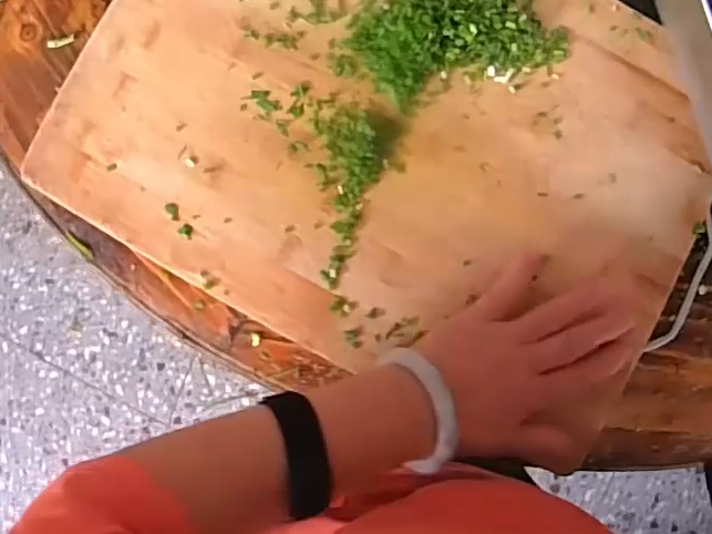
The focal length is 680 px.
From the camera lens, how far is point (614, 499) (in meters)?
1.227

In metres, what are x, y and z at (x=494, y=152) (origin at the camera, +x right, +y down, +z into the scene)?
(0.089, -0.073, 0.428)

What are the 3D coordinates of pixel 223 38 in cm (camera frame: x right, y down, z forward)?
(-9.1, -15.3, 43.6)

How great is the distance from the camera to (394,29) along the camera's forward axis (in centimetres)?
42.4

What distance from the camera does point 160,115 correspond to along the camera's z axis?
444mm

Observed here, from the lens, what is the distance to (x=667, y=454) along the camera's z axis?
448 millimetres

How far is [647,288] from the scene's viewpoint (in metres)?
0.420

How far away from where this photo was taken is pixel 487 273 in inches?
16.75

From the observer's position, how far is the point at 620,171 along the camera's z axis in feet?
1.382

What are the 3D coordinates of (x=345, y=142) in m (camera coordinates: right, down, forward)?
(-0.007, -0.079, 0.431)

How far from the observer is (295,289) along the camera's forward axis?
432mm

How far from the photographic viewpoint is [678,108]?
0.418 meters
